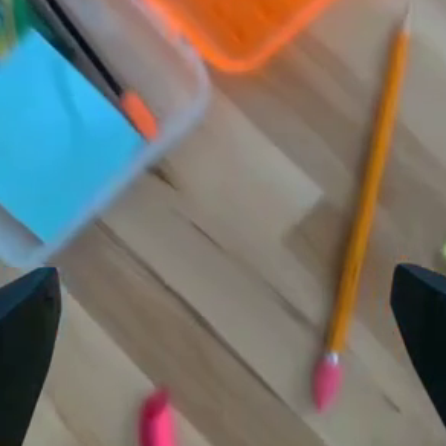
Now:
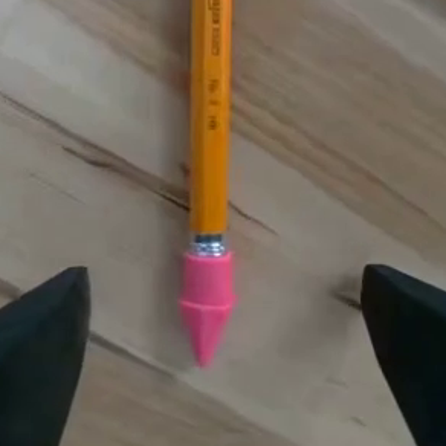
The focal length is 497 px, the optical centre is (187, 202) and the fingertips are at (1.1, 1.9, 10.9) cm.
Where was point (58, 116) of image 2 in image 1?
[280, 290]
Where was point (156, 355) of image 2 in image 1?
[293, 402]
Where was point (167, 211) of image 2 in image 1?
[316, 340]
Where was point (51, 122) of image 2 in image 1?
[277, 292]
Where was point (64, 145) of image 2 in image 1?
[280, 303]
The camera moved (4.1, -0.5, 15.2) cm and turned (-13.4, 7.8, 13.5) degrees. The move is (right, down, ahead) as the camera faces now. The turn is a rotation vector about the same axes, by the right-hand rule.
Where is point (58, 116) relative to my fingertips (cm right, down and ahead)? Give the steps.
Same point in image 1: (280, 290)
Lens distortion: small
With the camera's turn undone = (280, 290) rotated by (13.4, -7.8, -13.5) degrees = (215, 158)
Disparity in x = 215 - 58 = 157 px
Pixels from centre = 215 - 187 = 28 px
Depth = (focal length * move right - pixels from centre * move ahead) / disparity = (497 * 4.1 - 28 * 15.2) / 157 = (2037.7 - 425.6) / 157 = 1612.1 / 157 = 10.3 cm
Right of the camera = (x - centre x) * depth / focal length = (58 - 187) * 10.3 / 497 = -2.7 cm
Down from the camera = (y - centre y) * depth / focal length = (116 - 202) * 10.3 / 497 = -1.8 cm
Offset = (right, down, depth) - fingertips = (-2.7, -1.8, 10.3) - (1.1, 1.9, 10.9) = (-3.8, -3.7, -0.6) cm
Between the fingers? no
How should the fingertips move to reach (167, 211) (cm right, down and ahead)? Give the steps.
Same point in image 1: (316, 340)
Lens distortion: small
With the camera's turn undone = (316, 340) rotated by (13.4, -7.8, -13.5) degrees = (257, 195)
Disparity in x = 257 - 167 = 90 px
Pixels from centre = 257 - 187 = 70 px
Depth = (focal length * move right - pixels from centre * move ahead) / disparity = (497 * 4.1 - 70 * 15.2) / 90 = (2037.7 - 1064) / 90 = 973.7 / 90 = 10.8 cm
Right of the camera = (x - centre x) * depth / focal length = (167 - 187) * 10.8 / 497 = -0.4 cm
Down from the camera = (y - centre y) * depth / focal length = (211 - 202) * 10.8 / 497 = 0.2 cm
Offset = (right, down, depth) - fingertips = (-0.4, 0.2, 10.8) - (1.1, 1.9, 10.9) = (-1.5, -1.7, -0.1) cm
Between the fingers? maybe
